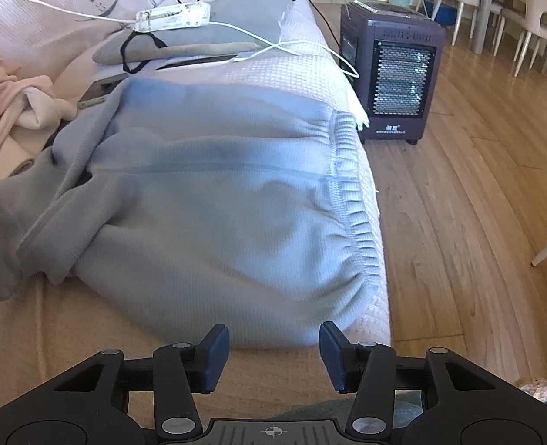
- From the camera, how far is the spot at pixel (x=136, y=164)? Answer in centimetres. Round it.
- 28 centimetres
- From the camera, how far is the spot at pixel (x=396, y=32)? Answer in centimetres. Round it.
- 71 centimetres
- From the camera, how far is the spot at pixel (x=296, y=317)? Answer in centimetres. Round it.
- 20 centimetres
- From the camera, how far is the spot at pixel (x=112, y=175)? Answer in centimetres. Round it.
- 26 centimetres
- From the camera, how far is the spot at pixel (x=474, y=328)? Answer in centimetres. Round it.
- 57 centimetres
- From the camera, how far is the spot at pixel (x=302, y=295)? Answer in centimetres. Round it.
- 22 centimetres
